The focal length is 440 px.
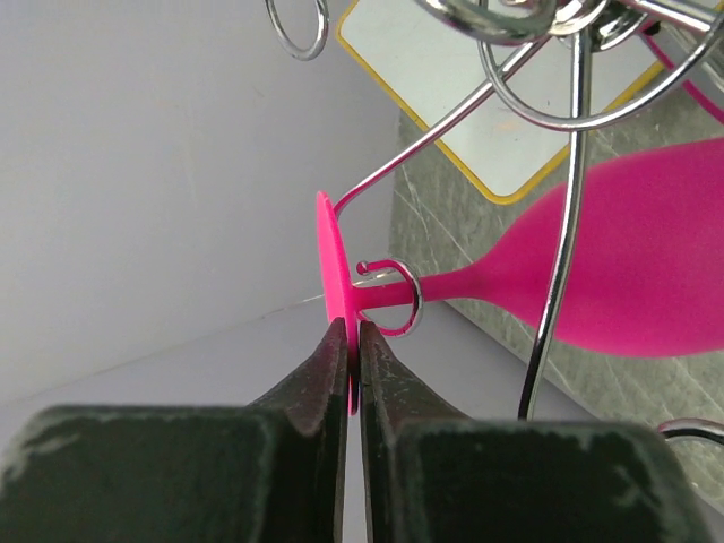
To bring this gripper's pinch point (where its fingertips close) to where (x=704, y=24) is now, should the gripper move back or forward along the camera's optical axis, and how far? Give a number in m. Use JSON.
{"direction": "back", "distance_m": 0.078}

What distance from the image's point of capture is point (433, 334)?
2.134 feet

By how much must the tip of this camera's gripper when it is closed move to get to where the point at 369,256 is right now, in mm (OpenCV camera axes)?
(13, -49, 599)

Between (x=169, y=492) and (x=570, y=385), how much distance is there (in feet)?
1.82

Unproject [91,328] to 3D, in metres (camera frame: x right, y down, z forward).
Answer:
(-0.329, 0.066, 0.536)

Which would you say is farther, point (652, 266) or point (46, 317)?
point (46, 317)

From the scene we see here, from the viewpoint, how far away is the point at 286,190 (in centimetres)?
60.2

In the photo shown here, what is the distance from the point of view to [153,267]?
1.789 ft

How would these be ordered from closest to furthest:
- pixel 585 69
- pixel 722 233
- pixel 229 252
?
pixel 585 69
pixel 722 233
pixel 229 252

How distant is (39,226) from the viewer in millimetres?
459

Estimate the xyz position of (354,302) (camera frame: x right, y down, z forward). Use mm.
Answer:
(-2, 9, 142)

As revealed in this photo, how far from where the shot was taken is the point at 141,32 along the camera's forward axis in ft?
1.41

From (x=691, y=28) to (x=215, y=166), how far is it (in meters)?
0.52

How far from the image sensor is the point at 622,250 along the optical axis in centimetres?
13.5

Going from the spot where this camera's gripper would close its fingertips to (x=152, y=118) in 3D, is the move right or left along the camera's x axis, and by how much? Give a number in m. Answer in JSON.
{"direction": "left", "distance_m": 0.225}

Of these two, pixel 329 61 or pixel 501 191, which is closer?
pixel 501 191

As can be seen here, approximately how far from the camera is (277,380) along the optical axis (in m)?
0.56

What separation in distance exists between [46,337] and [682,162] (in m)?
0.61

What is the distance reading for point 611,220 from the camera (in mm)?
138

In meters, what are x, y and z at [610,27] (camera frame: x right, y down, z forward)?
(0.049, -0.048, 0.086)

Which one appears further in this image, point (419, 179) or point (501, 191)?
point (419, 179)

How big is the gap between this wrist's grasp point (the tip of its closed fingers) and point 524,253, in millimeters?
60

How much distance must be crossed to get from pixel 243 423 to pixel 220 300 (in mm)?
617

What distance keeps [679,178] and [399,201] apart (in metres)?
0.57

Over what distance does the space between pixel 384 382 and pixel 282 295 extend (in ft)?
1.97

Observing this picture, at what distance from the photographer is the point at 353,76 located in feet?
1.90

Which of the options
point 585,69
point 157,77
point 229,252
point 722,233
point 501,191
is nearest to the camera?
point 585,69
